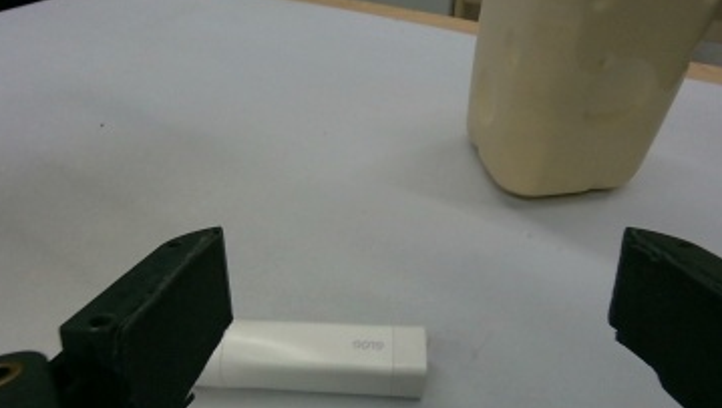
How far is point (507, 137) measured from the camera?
21.4 centimetres

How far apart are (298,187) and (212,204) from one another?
0.05 metres

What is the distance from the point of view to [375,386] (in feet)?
0.48

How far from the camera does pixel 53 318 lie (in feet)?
0.62

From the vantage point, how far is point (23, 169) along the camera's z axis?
0.28 metres

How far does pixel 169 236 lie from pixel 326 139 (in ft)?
0.37

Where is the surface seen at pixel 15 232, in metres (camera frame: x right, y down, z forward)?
(-0.180, 0.015, 0.234)

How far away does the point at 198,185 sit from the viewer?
258 millimetres

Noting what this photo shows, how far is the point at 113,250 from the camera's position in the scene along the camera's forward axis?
22.0 cm

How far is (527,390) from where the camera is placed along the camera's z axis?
15.4 centimetres

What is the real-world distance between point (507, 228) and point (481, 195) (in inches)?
1.07

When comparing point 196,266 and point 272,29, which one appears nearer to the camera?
point 196,266

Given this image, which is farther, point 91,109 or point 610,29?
point 91,109

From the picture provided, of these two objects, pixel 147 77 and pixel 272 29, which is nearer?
pixel 147 77

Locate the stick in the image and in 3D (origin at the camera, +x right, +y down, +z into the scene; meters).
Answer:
[320,360], at (-0.013, 0.053, 0.146)

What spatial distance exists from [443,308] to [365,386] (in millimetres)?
52

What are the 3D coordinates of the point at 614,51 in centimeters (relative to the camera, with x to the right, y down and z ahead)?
(10.4, -6.2, 17.5)

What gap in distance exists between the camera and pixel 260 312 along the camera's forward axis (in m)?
0.19
